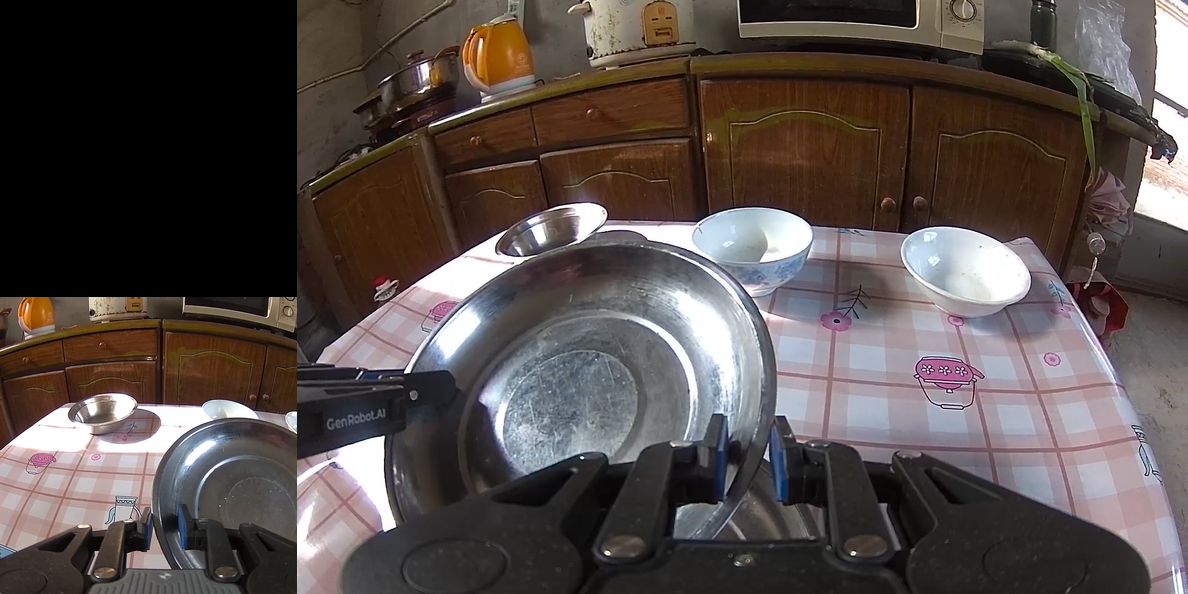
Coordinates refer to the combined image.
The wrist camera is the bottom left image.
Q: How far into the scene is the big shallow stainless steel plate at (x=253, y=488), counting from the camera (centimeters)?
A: About 18.3cm.
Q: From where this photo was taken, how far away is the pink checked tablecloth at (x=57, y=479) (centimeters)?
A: About 36.2cm.
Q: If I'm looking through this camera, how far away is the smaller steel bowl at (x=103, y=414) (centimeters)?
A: About 53.2cm.
